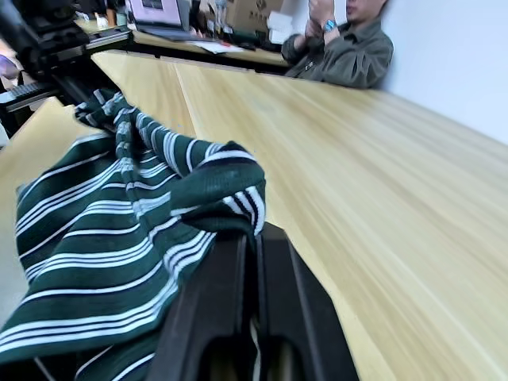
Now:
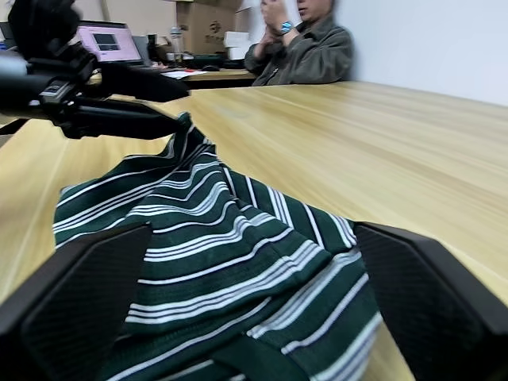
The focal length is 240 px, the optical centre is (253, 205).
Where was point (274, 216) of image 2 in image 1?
moved
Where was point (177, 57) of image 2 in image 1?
[217, 28]
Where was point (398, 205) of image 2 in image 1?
[372, 221]
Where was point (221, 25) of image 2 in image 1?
[266, 4]
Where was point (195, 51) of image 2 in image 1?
[236, 26]
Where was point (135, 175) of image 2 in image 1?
moved
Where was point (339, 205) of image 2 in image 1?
[324, 211]
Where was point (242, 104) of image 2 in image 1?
[269, 95]
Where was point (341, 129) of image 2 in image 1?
[352, 142]
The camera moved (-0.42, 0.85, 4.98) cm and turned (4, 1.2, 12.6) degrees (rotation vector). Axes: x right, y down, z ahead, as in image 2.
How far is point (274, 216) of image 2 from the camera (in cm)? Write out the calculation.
Same point in image 1: it moved, so can't triangulate
Estimated depth ≈ 19.8 cm
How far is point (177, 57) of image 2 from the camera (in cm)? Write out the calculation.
Same point in image 1: (217, 28)
Lens distortion: small
Corrected for the turn = (217, 28) rotated by (-4, -1.2, -12.6) degrees = (179, 64)
Shift in y = 64 - 57 = 7 px, too small to triangulate
Estimated depth ≈ 134.5 cm
